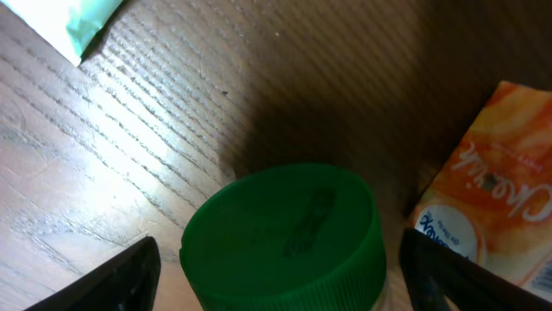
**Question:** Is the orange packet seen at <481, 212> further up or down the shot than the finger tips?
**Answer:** Up.

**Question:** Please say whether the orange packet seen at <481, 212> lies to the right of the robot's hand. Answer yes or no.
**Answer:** Yes.

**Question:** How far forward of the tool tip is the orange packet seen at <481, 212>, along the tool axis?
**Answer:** 0.8 cm.

